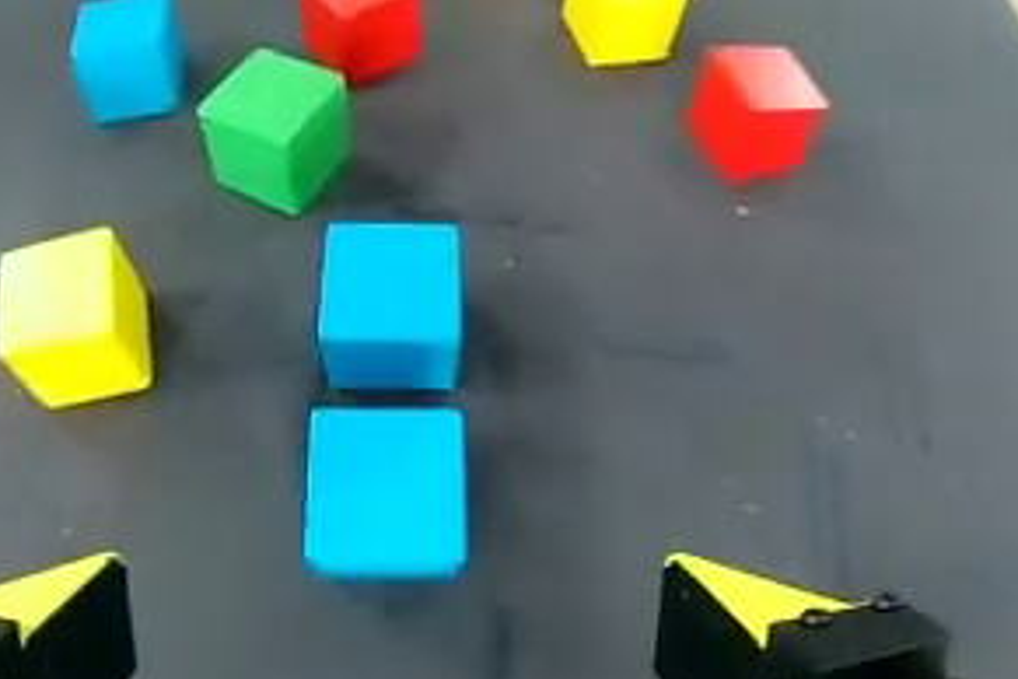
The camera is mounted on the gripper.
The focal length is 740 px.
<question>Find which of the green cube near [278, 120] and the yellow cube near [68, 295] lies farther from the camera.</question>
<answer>The green cube, it's more distant.</answer>
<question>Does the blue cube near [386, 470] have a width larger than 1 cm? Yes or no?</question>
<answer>Yes</answer>
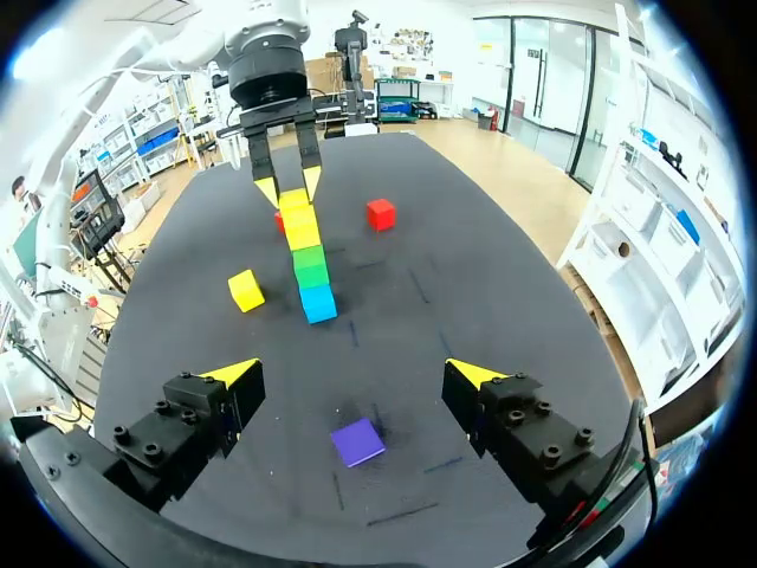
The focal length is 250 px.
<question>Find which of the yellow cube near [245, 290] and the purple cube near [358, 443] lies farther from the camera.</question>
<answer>The yellow cube, it's more distant.</answer>
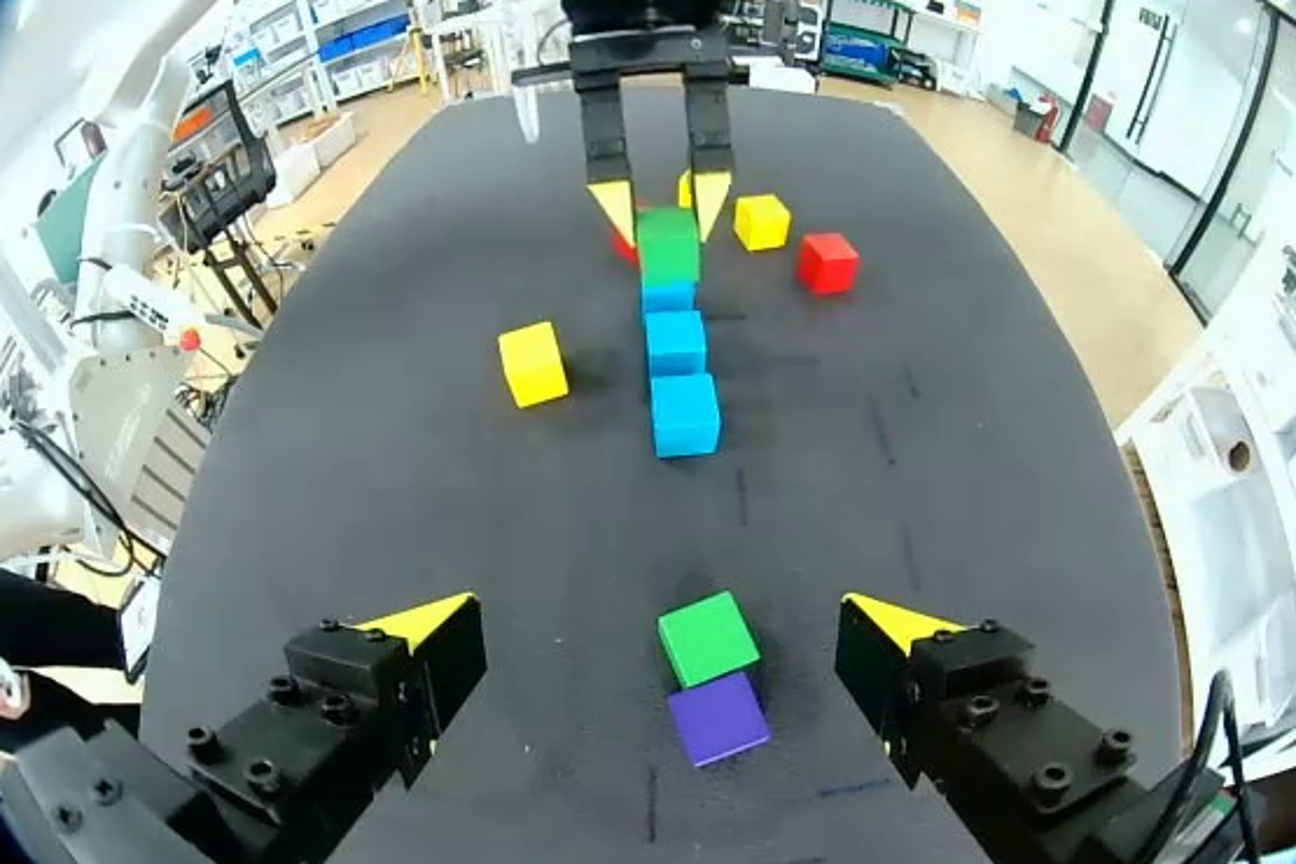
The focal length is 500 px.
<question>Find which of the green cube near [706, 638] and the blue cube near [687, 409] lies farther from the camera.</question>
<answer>The blue cube, it's more distant.</answer>
